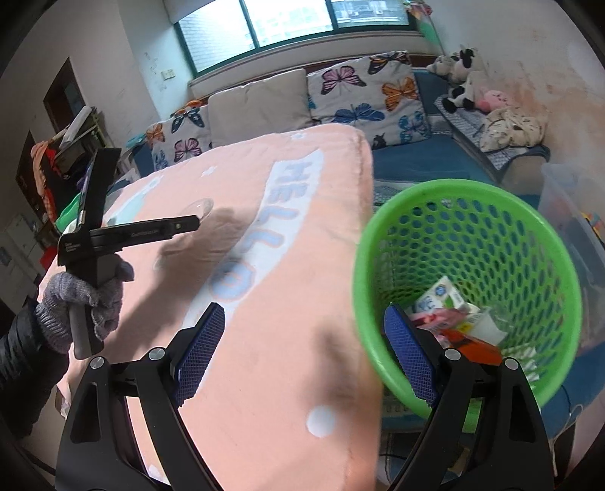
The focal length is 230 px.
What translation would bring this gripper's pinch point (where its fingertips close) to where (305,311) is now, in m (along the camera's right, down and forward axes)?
(0.000, 0.022, 0.065)

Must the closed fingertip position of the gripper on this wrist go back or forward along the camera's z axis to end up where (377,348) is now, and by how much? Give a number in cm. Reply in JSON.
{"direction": "forward", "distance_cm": 2.0}

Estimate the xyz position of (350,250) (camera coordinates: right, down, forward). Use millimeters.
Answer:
(46, 7, 226)

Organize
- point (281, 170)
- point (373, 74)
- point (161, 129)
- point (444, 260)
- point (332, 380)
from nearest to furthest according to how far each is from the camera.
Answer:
1. point (332, 380)
2. point (444, 260)
3. point (281, 170)
4. point (373, 74)
5. point (161, 129)

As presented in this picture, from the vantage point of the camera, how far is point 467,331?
24.5 cm

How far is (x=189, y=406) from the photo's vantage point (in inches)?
5.86

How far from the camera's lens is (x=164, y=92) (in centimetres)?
130.4

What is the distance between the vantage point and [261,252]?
0.26m

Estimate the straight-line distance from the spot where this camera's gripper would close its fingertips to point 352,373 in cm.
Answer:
6.9

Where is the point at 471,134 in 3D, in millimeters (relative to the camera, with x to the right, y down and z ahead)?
(709, -464, 717)

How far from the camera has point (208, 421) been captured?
0.453 ft

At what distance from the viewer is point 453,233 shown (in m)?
0.28

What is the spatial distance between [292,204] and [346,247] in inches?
4.45

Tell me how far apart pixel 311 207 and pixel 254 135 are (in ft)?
3.20

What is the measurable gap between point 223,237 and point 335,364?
8.49 inches

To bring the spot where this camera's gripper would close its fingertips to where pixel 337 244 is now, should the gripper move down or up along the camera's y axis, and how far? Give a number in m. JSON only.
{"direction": "up", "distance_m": 0.036}

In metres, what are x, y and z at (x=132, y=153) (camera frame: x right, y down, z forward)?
(-1.362, -0.718, 1.379)

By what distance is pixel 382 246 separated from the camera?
0.750ft

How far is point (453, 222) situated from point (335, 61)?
4.771 ft

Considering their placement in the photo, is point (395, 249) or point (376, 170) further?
point (376, 170)

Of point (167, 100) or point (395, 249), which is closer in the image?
point (395, 249)

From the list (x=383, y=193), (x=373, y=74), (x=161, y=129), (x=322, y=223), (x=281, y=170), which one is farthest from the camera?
(x=161, y=129)

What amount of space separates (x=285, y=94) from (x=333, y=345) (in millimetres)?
1144

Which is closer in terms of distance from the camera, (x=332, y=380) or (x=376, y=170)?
(x=332, y=380)

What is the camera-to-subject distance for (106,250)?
151 millimetres

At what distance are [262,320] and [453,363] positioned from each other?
0.541ft

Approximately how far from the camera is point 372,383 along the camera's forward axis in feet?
0.46
